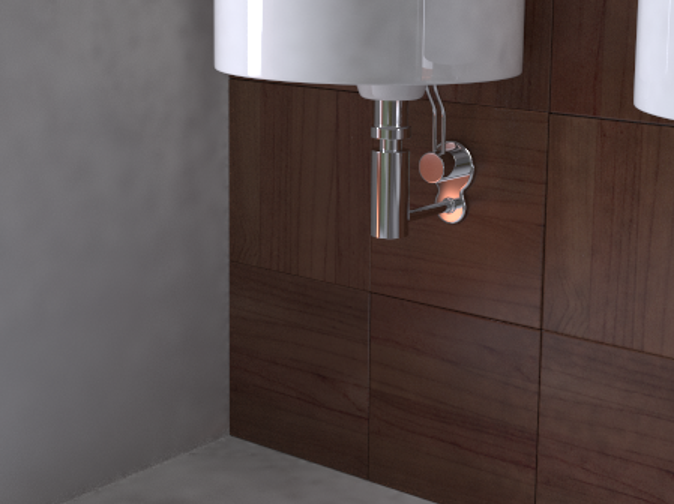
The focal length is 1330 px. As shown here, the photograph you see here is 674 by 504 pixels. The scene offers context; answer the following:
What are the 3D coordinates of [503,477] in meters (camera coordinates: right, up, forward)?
(0.25, -0.34, 2.02)

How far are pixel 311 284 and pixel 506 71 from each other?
25.8 inches

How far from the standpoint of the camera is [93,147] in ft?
6.73

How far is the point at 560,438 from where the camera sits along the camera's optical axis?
195 centimetres

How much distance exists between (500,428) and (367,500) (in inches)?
10.4

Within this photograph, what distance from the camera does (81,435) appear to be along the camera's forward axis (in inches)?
84.0

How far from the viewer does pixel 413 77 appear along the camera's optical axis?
1591 mm

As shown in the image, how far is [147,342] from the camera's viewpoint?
2208 mm

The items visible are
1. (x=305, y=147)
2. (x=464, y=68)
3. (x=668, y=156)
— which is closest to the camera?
(x=464, y=68)

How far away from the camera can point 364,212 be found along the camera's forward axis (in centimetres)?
211

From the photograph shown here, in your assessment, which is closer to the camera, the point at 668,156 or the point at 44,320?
the point at 668,156

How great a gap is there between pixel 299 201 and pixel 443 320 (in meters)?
0.33

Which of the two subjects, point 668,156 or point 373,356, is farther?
point 373,356

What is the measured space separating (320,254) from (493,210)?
35 centimetres

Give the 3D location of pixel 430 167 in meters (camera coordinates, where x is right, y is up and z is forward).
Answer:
(0.14, 0.12, 1.94)

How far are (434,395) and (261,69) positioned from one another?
678 millimetres

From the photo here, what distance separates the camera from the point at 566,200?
1867 mm

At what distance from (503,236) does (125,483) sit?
75 cm

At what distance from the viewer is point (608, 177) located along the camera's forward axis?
182cm

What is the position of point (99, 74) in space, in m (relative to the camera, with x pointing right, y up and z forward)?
(-0.36, 0.27, 2.04)

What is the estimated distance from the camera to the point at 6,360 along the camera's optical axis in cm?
200

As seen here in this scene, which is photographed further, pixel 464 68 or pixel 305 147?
pixel 305 147

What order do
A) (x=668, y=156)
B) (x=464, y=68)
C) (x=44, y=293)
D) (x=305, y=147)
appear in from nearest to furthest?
1. (x=464, y=68)
2. (x=668, y=156)
3. (x=44, y=293)
4. (x=305, y=147)
